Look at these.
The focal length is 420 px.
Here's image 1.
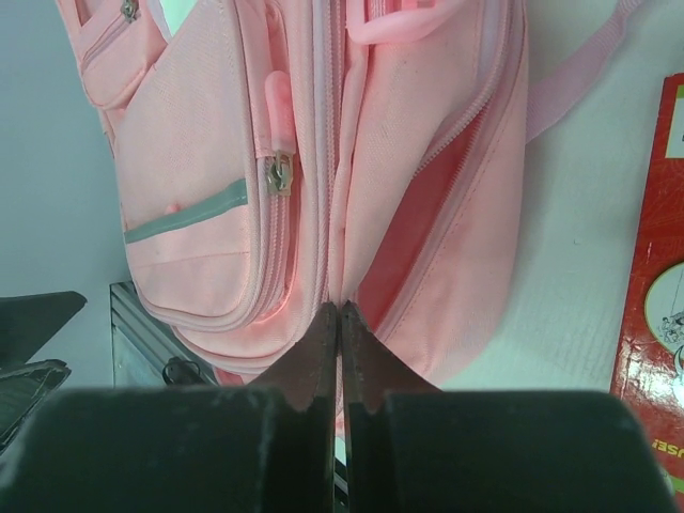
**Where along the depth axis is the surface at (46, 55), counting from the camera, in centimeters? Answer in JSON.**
{"result_cm": 49.7}

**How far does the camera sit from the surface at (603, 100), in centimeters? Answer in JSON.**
{"result_cm": 17.9}

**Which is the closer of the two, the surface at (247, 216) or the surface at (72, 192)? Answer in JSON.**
{"result": "surface at (247, 216)"}

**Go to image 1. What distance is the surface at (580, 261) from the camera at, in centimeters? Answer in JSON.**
{"result_cm": 19.3}

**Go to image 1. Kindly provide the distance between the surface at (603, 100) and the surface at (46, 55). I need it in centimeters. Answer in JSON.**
{"result_cm": 60.0}

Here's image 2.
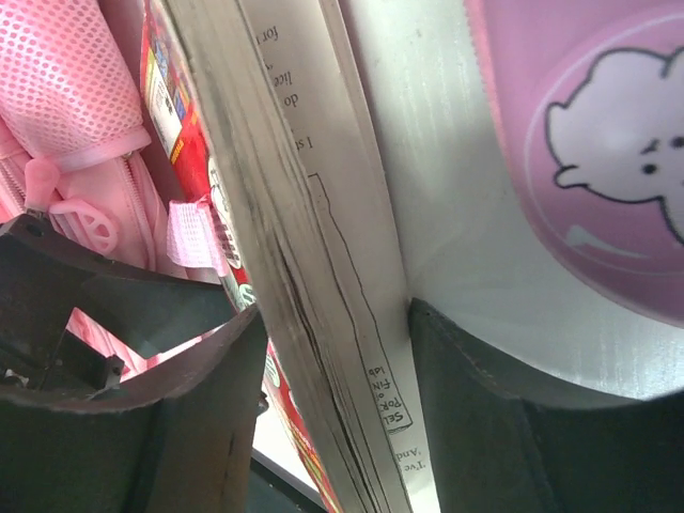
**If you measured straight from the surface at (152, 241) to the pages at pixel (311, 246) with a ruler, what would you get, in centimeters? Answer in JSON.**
{"result_cm": 15.2}

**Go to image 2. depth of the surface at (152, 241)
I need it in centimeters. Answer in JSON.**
{"result_cm": 23.6}

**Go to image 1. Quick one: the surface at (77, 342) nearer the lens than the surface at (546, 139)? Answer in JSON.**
{"result": false}

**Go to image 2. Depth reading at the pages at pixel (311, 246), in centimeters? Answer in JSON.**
{"result_cm": 12.3}

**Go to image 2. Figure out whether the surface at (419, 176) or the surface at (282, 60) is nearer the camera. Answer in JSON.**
{"result": "surface at (282, 60)"}

